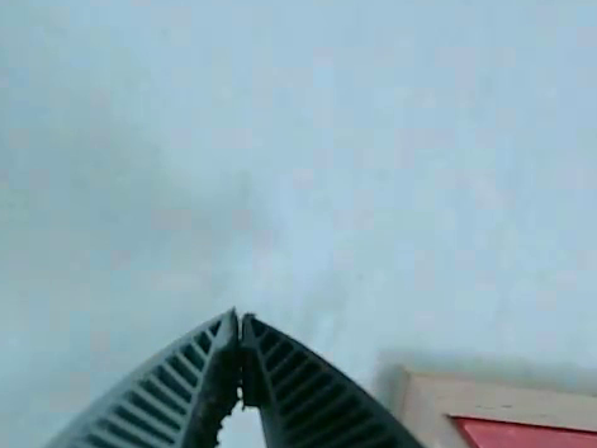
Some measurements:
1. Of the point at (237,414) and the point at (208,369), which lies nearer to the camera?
The point at (208,369) is nearer.
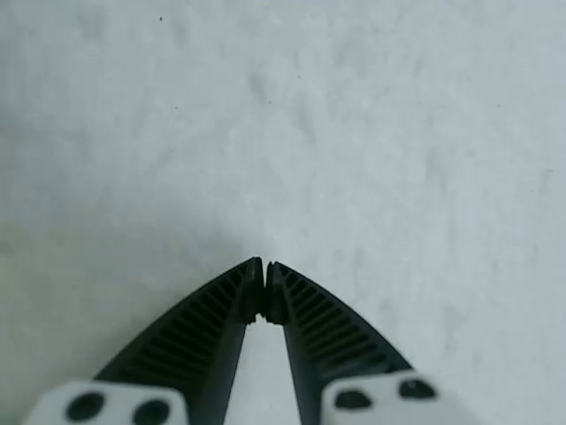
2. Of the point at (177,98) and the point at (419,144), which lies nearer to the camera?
The point at (177,98) is nearer.
